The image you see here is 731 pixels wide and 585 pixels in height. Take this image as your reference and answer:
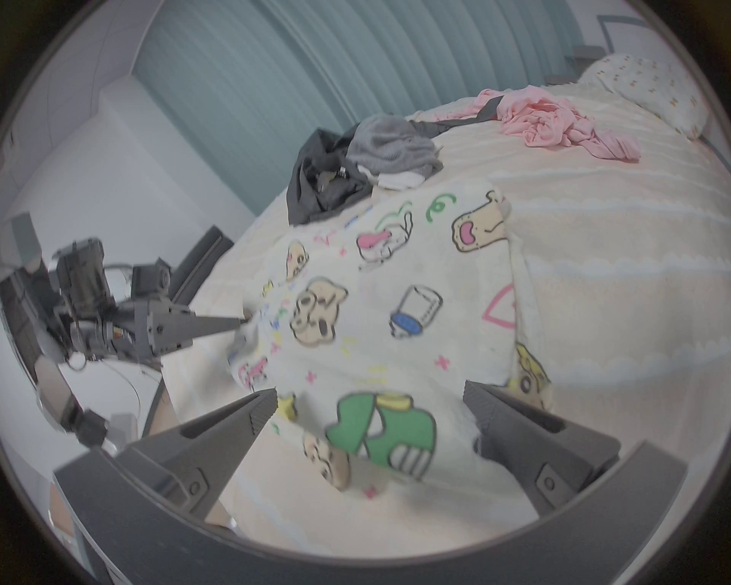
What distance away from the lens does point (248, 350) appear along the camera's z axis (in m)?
0.152

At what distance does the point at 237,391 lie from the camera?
0.628ft

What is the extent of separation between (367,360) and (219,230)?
96.43 inches

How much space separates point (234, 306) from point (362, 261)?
0.329 metres

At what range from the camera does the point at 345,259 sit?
14.5 cm

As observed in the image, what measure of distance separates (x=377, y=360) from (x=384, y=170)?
301 millimetres

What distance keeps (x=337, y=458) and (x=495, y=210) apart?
17.4 cm

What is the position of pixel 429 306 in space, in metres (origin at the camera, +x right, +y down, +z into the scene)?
(0.035, 0.007, 0.103)

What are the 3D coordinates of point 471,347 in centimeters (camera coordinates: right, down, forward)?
(5.3, 2.7, 8.8)

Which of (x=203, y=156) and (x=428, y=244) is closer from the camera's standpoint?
(x=428, y=244)

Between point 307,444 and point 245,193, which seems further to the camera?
point 245,193

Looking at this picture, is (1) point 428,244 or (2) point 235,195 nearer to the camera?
(1) point 428,244

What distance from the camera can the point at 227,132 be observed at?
1.269 meters

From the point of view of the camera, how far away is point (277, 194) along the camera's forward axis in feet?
6.111

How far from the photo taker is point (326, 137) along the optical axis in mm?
403

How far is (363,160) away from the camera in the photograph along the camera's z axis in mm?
303

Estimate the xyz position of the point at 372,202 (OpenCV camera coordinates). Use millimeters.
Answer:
(12, -146, 300)

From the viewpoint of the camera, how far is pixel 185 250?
5.096 ft

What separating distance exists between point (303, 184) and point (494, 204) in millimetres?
351

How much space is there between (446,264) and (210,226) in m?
2.466

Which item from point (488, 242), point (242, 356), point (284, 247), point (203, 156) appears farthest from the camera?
point (203, 156)

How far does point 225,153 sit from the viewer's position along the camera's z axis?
4.766 ft

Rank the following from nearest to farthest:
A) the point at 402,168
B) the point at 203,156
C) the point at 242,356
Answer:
the point at 242,356
the point at 402,168
the point at 203,156
